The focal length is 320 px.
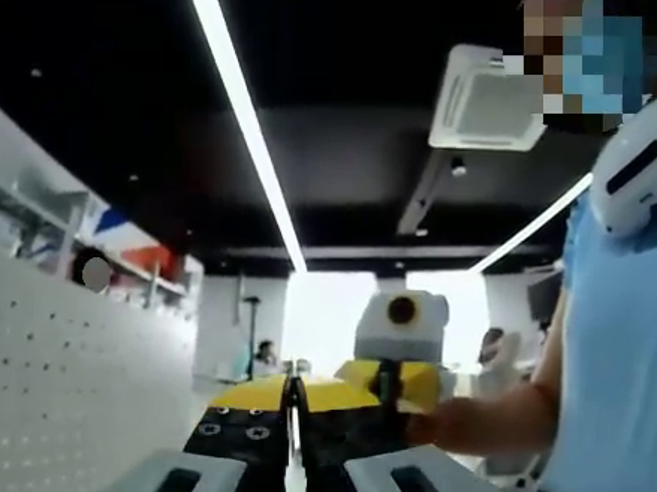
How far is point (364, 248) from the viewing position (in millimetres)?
5086

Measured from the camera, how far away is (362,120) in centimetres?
253.0

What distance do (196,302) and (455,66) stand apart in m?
4.934

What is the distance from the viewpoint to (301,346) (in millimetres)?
5041

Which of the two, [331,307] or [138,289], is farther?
[331,307]

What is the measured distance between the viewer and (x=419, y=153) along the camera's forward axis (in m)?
2.937

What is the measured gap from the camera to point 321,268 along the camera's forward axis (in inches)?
227.09

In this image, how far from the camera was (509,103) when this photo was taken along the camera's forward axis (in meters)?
1.734

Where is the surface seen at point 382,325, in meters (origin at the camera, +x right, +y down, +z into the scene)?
(0.044, 0.063, 0.247)

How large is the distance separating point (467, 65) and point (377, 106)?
0.966 m

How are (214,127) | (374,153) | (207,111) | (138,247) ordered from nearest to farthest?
(207,111), (214,127), (374,153), (138,247)

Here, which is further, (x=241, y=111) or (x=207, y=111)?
(x=207, y=111)

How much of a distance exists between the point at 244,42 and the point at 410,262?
466.7 centimetres

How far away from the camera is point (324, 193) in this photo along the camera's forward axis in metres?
3.687

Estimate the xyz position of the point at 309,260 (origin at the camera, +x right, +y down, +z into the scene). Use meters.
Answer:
(-0.346, 0.268, 5.697)

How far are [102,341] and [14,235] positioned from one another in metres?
2.843

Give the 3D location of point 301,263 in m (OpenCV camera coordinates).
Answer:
(-0.447, 0.300, 5.299)

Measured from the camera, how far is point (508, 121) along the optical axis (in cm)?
191.5

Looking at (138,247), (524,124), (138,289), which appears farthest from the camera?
(138,247)

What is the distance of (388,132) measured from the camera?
105.20 inches

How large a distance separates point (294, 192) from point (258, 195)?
0.451 metres

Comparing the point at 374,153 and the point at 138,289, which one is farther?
the point at 138,289

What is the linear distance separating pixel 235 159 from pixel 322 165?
87.8 centimetres
